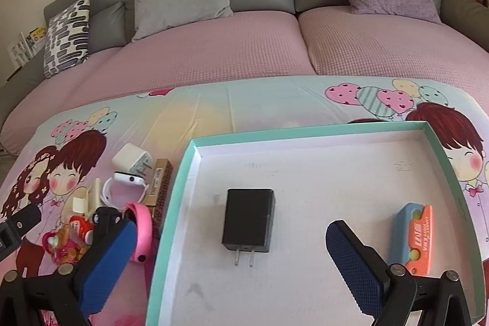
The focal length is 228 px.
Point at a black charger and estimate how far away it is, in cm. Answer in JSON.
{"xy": [249, 220], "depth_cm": 18.2}
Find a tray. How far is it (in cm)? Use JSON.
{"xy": [188, 174], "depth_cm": 24.5}
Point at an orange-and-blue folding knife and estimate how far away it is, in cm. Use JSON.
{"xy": [416, 238], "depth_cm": 13.2}
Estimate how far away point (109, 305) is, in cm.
17.5
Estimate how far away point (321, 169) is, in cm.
22.6
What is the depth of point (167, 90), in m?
0.432
